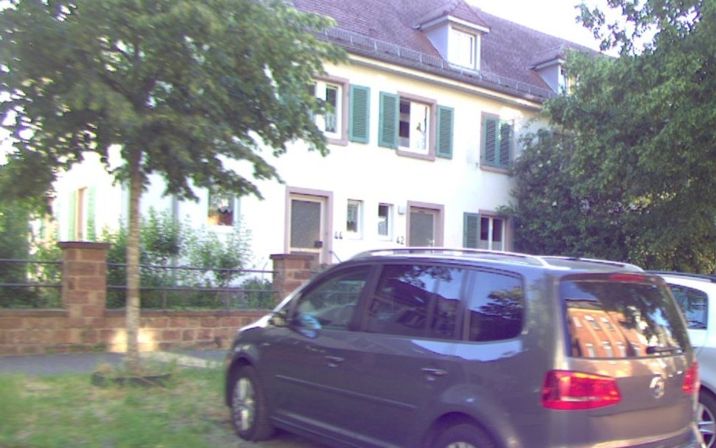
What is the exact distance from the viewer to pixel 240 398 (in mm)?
6471

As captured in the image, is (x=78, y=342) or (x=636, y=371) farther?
(x=78, y=342)

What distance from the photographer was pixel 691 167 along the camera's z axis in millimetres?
15174

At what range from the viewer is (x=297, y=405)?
599cm

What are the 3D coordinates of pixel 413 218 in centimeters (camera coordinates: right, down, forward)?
(154, -14, 1973)

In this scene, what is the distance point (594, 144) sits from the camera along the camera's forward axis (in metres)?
15.5

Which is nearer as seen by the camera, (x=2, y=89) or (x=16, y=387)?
(x=2, y=89)

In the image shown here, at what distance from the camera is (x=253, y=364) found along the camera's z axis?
6.40 meters

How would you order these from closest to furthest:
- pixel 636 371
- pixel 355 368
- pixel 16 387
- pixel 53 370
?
1. pixel 636 371
2. pixel 355 368
3. pixel 16 387
4. pixel 53 370

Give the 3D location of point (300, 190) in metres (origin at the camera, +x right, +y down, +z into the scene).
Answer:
(-1.29, -0.75, 17.77)

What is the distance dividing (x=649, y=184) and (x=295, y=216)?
8561mm

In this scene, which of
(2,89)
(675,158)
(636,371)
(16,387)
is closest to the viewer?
(636,371)

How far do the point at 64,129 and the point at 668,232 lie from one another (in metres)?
13.3

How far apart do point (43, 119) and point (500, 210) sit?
1536 cm

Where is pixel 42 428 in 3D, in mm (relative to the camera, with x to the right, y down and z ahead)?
(-2518, 1595, 6212)

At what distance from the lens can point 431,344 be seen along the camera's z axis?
454 centimetres

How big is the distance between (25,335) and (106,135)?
14.7ft

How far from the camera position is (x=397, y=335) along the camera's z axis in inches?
191

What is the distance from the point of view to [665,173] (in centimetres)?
1631

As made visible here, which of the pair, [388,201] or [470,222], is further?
[470,222]

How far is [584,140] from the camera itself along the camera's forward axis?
16.1 m

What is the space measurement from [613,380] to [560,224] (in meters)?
15.0

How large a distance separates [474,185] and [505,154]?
1.51 m
